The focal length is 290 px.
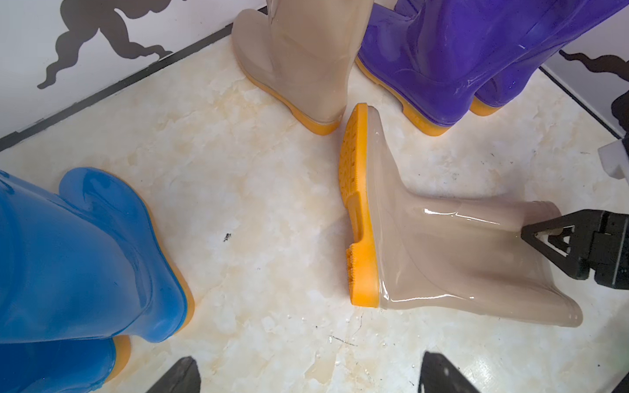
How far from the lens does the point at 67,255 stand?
0.477 feet

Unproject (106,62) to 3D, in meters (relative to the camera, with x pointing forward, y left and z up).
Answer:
(0.463, 0.330, 0.198)

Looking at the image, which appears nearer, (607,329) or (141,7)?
(607,329)

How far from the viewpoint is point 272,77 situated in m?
0.433

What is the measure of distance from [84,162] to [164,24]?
0.798 ft

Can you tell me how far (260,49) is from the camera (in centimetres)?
44.5

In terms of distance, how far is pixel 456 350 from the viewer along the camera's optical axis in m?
0.355

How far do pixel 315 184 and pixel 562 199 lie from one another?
35.9 cm

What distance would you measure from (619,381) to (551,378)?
81 mm

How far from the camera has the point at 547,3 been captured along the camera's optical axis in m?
0.294

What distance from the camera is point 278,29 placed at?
13.87 inches

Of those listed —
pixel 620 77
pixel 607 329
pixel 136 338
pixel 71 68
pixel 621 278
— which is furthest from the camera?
pixel 620 77

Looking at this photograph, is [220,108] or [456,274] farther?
[220,108]

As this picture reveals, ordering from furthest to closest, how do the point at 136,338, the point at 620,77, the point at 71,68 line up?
the point at 620,77 > the point at 71,68 > the point at 136,338

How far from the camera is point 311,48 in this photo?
326mm

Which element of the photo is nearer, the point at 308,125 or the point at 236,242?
the point at 236,242

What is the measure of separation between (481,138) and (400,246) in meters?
0.241

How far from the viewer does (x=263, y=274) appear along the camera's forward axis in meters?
0.373

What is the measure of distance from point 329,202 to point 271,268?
0.117 m

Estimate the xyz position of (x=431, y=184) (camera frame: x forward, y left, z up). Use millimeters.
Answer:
(434, -170, 16)

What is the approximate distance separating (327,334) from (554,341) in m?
0.281

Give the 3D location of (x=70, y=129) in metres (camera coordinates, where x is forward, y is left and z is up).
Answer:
(0.431, 0.366, 0.092)

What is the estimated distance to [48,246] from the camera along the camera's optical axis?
0.133 metres
